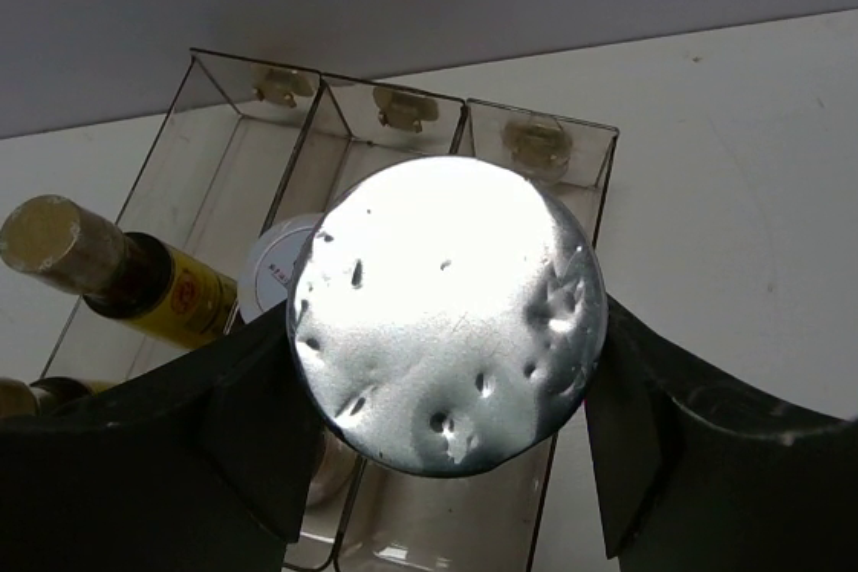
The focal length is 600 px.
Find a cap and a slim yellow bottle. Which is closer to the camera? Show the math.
Cap: pixel (450, 306), depth ≈ 10.1 cm
Slim yellow bottle: pixel (138, 280), depth ≈ 23.5 cm
Compare the depths: 10.1 < 23.5
Answer: cap
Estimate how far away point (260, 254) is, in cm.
24.9
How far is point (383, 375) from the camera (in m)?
0.10
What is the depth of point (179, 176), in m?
0.35
